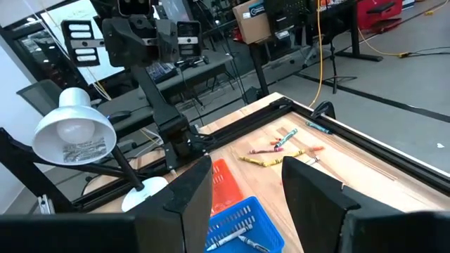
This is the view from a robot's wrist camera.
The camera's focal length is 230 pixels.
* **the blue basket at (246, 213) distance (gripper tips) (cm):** 34.2
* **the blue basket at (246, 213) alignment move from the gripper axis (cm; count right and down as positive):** [2.0, 24.2]
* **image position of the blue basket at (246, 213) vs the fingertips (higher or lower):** lower
